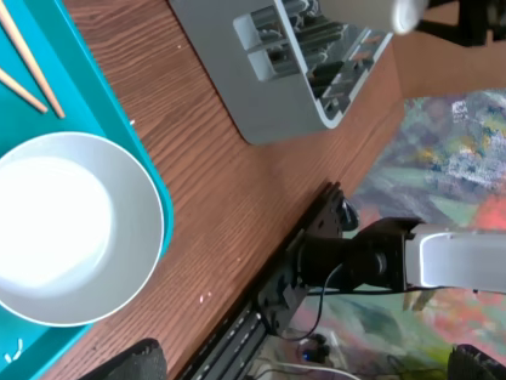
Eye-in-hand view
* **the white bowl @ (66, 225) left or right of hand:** left
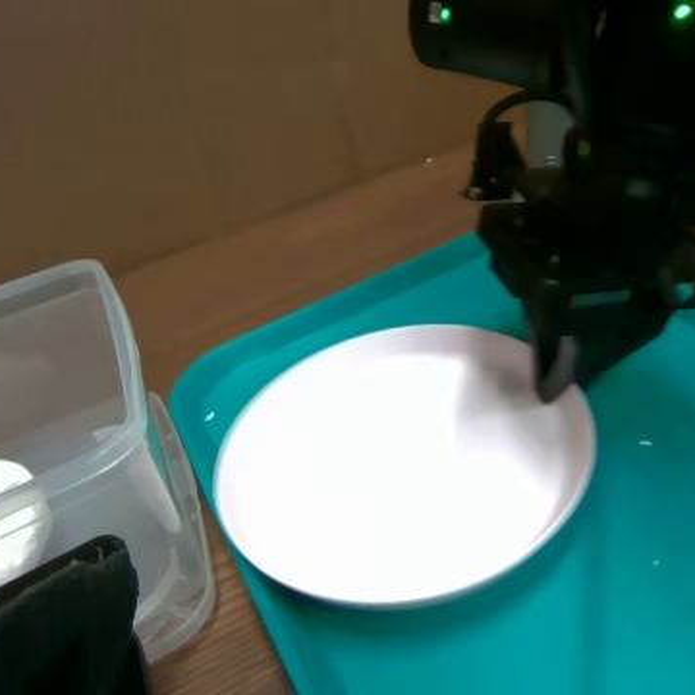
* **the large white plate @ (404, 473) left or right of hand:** left
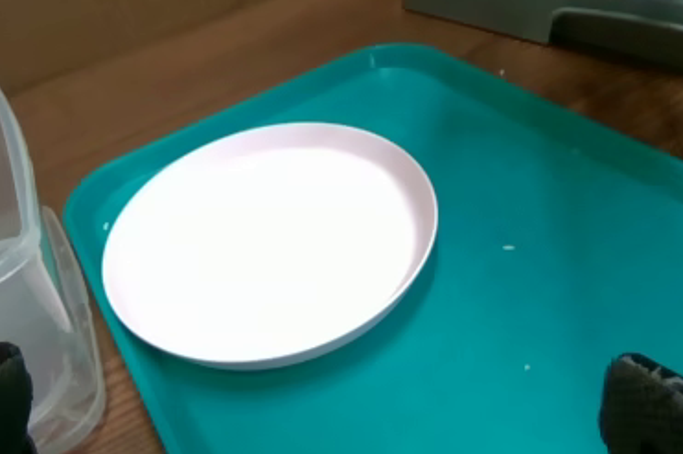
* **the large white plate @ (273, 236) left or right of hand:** left
